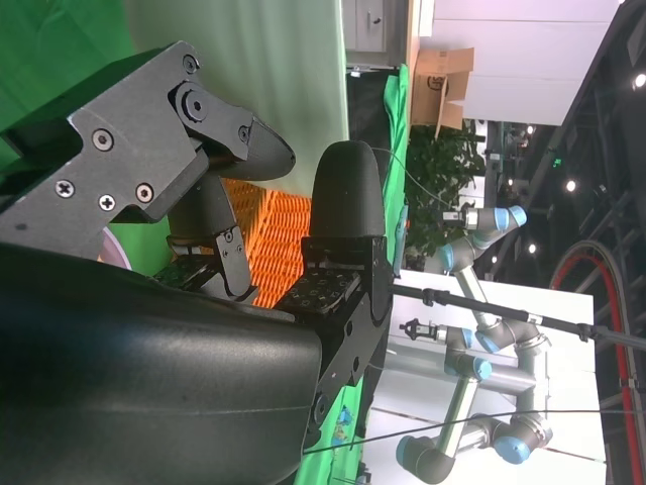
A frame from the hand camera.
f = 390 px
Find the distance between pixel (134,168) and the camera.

about 9.8 centimetres

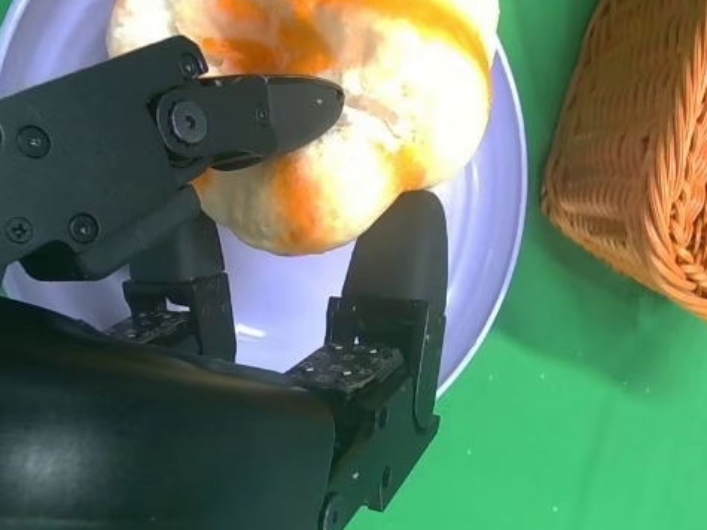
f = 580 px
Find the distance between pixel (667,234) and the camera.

about 20.8 centimetres

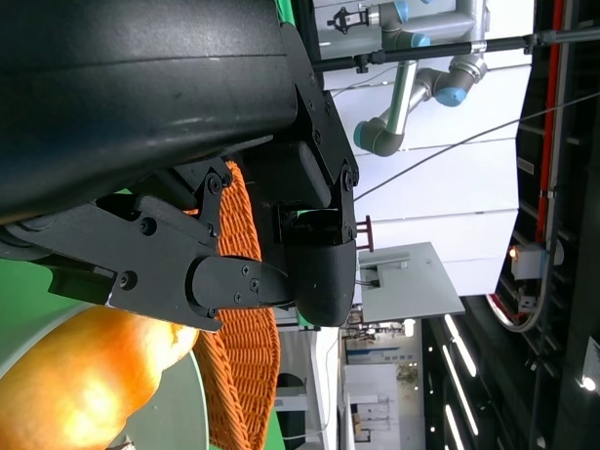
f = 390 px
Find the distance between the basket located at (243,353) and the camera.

about 51.5 centimetres

